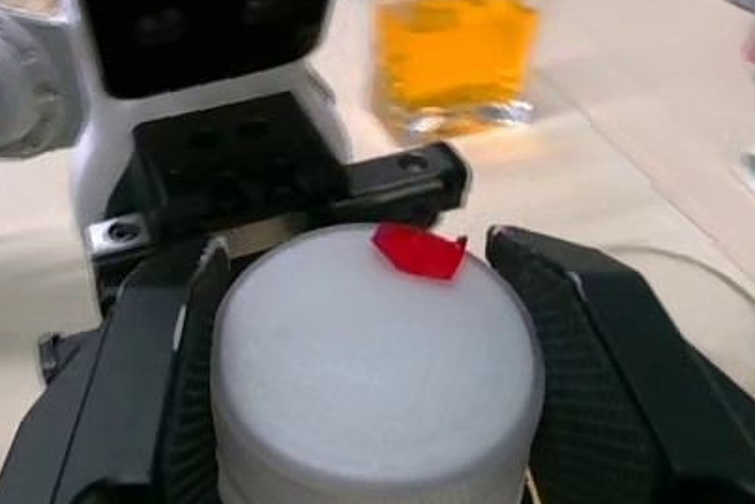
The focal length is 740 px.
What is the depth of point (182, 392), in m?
0.07
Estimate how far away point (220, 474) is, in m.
0.08
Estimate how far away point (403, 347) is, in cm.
7.9
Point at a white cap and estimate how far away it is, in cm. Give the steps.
Location: (375, 388)
Edges: (213, 382), (526, 450)
Size in the image = √((526 − 213)² + (450 − 382)²) = 320 px
Actual size ≈ 3.3 cm
Depth = focal length × actual size ÷ size in the image = 740 × 3.3 ÷ 320 = 7.6 cm
